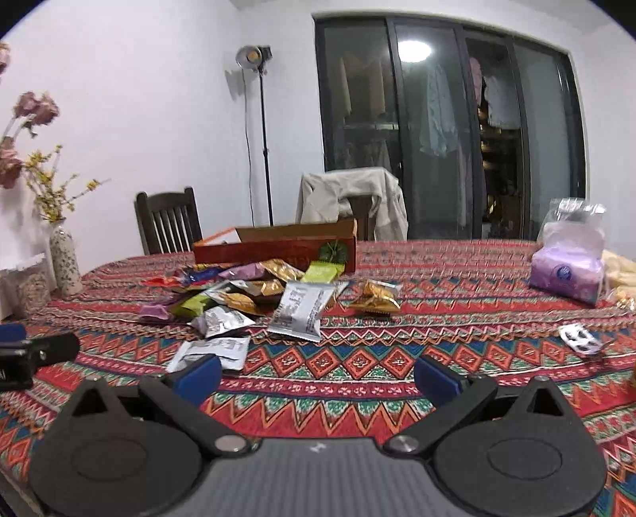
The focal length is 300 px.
Of pixel (182, 319) and pixel (450, 111), the one sitting further away is pixel (450, 111).
The distance separating pixel (182, 319) and pixel (384, 129) is roughly 2.119 metres.
The estimated depth of pixel (384, 129) from the camera is 1.968 metres.
The range from the camera to pixel (175, 79) is 1.057 metres.
Comparing pixel (99, 158) and pixel (274, 295), the more distant object is pixel (99, 158).
From where the picture was taken, pixel (558, 172) is about 1.738 metres away.
In the real scene, pixel (274, 295) and pixel (175, 79) are separated by 1.384 metres, point to point.
